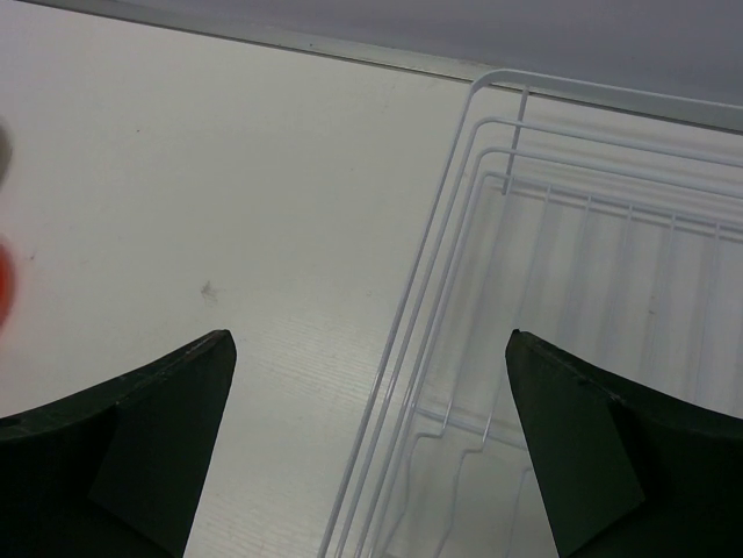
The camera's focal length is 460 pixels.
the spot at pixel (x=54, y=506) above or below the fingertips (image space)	below
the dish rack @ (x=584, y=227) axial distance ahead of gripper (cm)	18
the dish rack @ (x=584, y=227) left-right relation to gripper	right
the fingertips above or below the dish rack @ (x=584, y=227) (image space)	below
